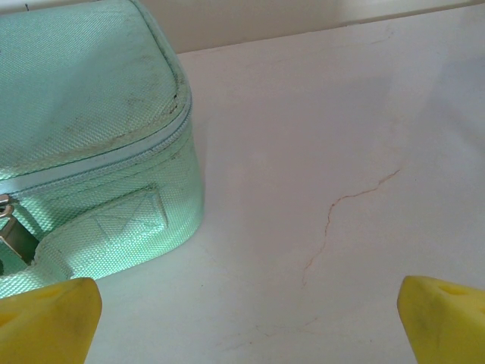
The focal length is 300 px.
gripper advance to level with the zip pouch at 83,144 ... 1.7 in
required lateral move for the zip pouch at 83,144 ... left
